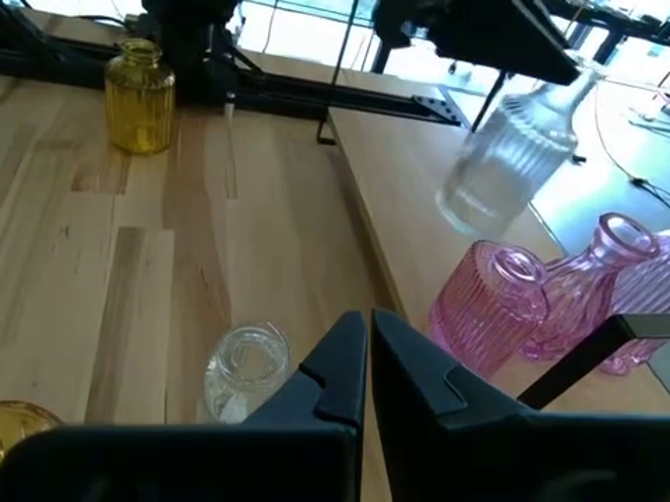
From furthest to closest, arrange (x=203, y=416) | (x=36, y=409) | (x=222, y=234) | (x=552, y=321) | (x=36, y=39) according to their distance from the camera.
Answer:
(x=36, y=39) → (x=222, y=234) → (x=552, y=321) → (x=203, y=416) → (x=36, y=409)

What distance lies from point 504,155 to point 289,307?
193 mm

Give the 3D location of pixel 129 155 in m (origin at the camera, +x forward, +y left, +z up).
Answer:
(0.434, 0.200, 0.093)

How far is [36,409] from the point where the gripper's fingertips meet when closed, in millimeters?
161

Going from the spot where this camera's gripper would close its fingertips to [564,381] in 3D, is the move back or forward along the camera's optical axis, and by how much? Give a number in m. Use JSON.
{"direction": "forward", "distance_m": 0.081}

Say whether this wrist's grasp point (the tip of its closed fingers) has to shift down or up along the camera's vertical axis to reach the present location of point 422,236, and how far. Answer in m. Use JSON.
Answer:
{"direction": "up", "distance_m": 0.031}

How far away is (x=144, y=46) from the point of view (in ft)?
1.313

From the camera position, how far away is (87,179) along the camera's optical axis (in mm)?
395

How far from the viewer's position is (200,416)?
0.279m

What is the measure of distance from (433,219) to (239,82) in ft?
1.003

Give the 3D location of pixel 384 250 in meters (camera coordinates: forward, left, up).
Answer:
(0.373, -0.040, 0.001)

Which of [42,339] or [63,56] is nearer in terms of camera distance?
[42,339]

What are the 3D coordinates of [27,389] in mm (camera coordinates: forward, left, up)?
(260, 181, -82)

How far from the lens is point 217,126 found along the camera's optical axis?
1.684ft

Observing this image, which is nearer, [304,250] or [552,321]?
[552,321]

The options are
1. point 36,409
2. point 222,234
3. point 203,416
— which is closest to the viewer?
point 36,409

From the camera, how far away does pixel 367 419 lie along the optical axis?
12.11 inches

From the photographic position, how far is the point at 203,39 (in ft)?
1.616

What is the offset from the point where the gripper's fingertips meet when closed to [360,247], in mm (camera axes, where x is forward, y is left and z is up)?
(326, -17, 22)

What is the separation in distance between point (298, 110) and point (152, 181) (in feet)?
0.752

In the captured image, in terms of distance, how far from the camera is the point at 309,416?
2.33 inches

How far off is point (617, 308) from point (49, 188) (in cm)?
43.9

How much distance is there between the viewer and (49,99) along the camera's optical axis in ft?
1.512

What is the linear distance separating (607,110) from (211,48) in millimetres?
3964

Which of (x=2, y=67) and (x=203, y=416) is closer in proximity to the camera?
(x=203, y=416)

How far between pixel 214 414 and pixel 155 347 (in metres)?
0.101

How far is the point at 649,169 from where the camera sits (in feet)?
10.138
